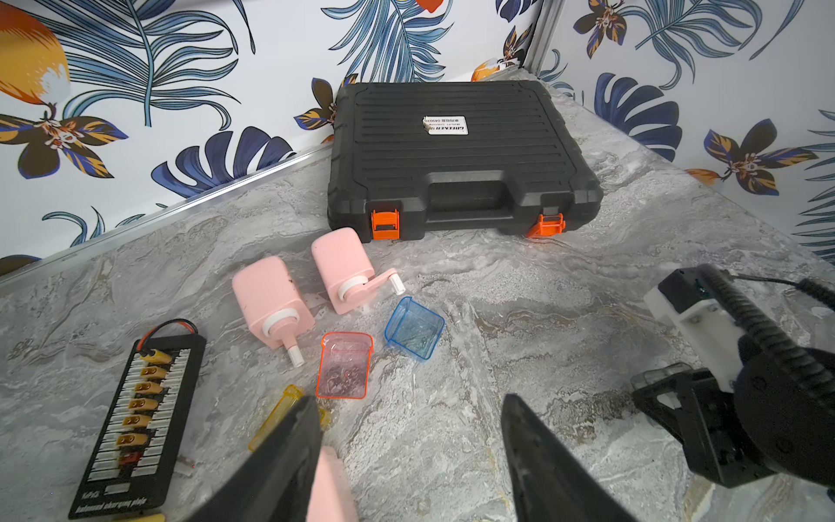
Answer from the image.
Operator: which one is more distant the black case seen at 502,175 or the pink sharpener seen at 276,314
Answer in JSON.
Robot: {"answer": "black case"}
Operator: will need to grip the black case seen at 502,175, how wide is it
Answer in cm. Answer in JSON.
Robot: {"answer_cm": 34.9}
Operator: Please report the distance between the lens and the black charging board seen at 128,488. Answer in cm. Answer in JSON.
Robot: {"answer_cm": 25.5}
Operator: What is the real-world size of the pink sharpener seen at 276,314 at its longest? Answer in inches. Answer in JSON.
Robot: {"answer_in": 4.4}
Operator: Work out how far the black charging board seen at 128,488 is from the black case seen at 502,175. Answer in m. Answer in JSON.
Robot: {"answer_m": 0.488}
